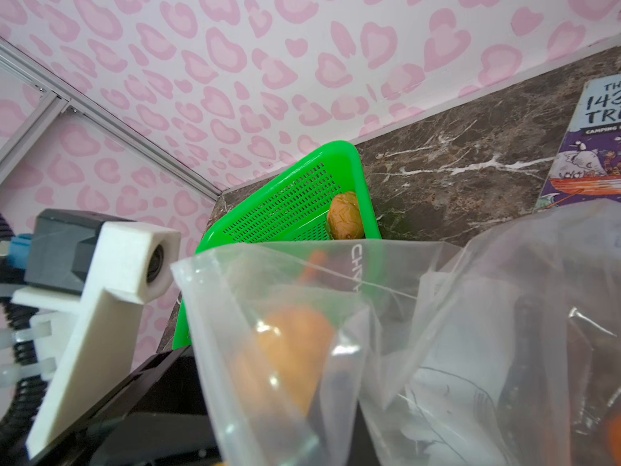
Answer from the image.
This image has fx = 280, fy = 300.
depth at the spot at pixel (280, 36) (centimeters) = 44.7
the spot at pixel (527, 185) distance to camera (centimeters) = 30.2
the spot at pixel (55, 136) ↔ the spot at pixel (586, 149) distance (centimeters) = 94.5
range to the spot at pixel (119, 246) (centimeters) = 11.9
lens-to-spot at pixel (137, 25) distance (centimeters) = 50.2
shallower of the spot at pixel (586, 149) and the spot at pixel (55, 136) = spot at pixel (586, 149)
